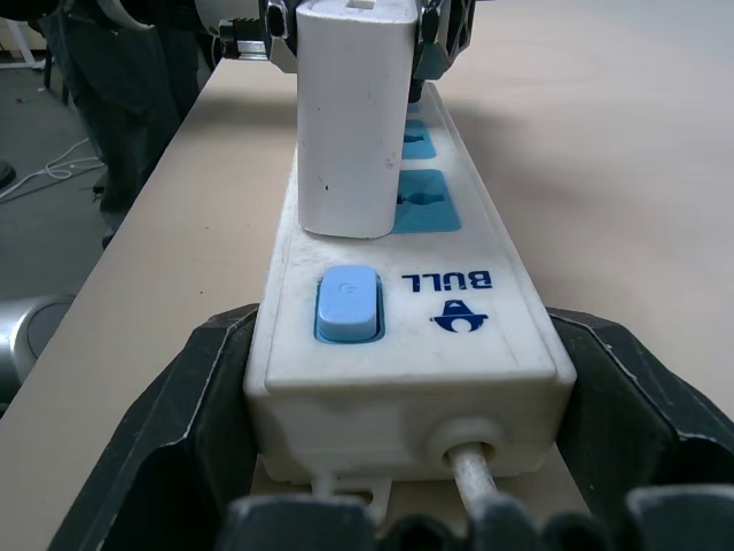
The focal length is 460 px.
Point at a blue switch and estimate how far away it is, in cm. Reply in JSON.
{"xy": [348, 316], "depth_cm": 7.6}
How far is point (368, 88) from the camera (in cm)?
8.2
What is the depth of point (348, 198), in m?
0.094
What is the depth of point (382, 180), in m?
0.093
